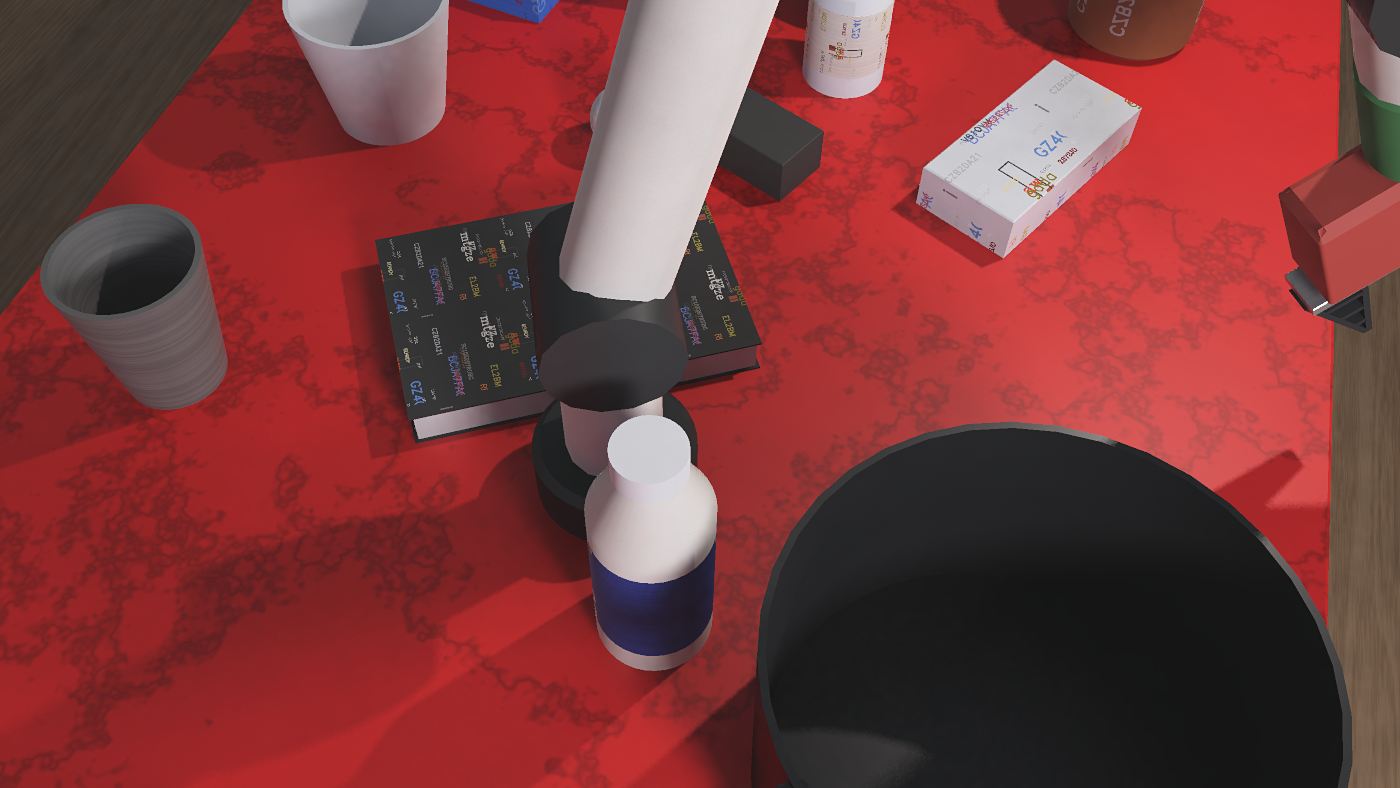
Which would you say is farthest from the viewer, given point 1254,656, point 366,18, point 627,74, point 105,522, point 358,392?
point 366,18

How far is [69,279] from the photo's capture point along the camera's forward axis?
609mm

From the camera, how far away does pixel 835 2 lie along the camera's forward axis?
735mm

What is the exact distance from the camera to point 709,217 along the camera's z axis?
0.700m

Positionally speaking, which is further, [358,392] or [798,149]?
[798,149]

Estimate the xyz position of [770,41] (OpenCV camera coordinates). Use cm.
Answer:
(4.4, -21.9, 81.7)

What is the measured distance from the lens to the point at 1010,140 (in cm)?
72.6

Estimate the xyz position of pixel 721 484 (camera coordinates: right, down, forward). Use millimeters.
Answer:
(10, 43, 625)

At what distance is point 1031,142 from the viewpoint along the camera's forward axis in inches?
28.55

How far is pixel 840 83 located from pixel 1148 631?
0.374 meters

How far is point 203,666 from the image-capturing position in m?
0.567

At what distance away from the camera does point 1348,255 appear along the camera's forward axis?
0.514 metres

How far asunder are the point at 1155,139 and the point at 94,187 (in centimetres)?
137.8

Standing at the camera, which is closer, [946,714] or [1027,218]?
[946,714]

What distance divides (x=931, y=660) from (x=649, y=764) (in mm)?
129

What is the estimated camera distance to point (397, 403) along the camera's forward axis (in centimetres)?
65.1

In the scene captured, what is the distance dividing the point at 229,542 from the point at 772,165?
0.340 m
